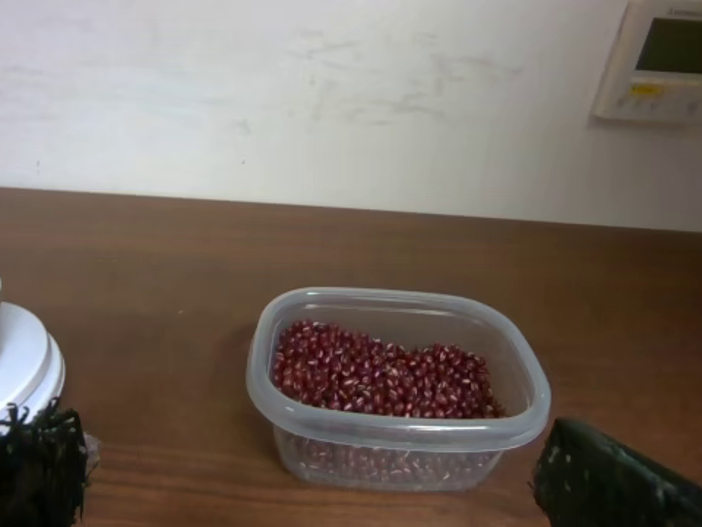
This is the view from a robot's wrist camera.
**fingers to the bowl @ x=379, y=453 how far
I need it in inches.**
6 in

